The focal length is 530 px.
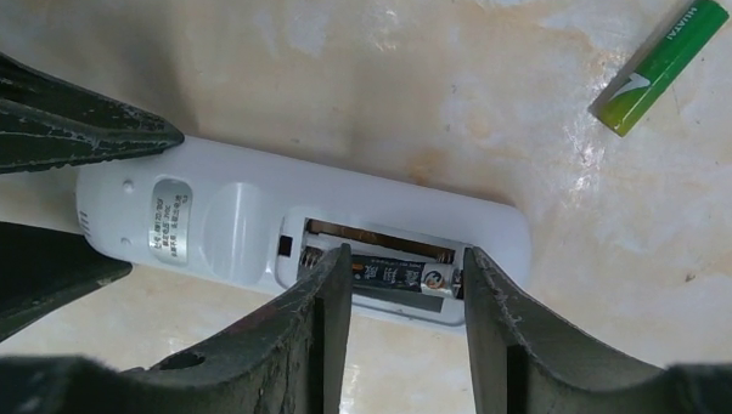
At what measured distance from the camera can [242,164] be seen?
0.163 metres

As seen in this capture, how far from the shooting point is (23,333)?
0.701 feet

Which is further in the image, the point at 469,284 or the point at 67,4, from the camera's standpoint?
the point at 67,4

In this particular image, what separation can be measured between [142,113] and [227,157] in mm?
28

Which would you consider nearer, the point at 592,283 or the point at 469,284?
the point at 469,284

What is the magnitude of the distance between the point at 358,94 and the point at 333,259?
5.7 centimetres

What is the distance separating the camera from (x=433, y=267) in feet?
0.495

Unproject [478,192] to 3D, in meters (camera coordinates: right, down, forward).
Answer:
(0.037, -0.005, 0.167)

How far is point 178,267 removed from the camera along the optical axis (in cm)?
17.2

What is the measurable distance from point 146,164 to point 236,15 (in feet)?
0.172

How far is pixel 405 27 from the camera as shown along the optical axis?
0.501ft

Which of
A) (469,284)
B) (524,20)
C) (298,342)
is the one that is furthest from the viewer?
(524,20)

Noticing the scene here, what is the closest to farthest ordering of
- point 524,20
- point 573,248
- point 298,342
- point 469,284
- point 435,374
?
point 298,342, point 469,284, point 524,20, point 573,248, point 435,374

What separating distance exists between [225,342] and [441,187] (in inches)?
3.89

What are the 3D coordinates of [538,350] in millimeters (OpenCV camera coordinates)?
(26, 21, 77)

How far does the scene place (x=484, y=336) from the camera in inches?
3.94

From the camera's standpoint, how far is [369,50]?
157 mm

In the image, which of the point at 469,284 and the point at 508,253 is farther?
the point at 508,253

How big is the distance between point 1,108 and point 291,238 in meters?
0.076

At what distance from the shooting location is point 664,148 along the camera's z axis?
15.3 cm

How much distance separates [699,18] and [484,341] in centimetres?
10.7

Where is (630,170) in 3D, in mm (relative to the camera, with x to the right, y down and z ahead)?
(83, -11, 157)

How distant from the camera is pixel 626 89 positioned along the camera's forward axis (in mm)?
142
